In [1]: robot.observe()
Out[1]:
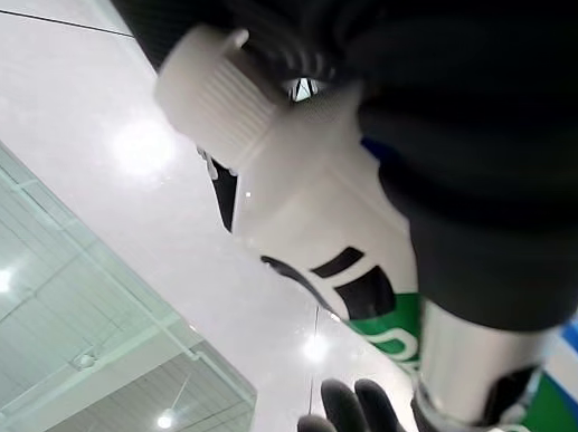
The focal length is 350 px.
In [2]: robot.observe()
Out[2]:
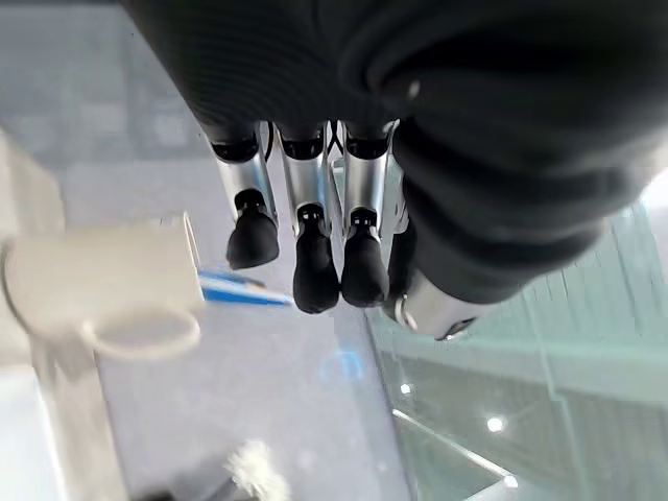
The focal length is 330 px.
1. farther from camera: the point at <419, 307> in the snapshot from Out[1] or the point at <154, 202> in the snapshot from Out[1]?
The point at <154, 202> in the snapshot from Out[1]
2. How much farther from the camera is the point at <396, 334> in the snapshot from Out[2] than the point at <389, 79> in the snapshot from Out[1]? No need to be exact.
0.42 m
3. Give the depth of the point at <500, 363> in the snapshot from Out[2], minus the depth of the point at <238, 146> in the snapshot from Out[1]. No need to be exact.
0.41 m
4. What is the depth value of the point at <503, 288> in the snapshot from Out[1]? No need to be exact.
About 0.06 m
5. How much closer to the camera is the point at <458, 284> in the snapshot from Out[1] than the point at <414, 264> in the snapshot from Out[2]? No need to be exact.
0.04 m
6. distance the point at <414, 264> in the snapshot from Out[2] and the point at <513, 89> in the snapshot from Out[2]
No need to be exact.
About 0.06 m
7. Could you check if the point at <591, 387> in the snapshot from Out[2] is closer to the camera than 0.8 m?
Yes
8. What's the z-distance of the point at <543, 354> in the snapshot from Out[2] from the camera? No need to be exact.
About 0.46 m
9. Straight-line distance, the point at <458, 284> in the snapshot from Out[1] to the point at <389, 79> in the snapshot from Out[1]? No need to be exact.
About 0.04 m
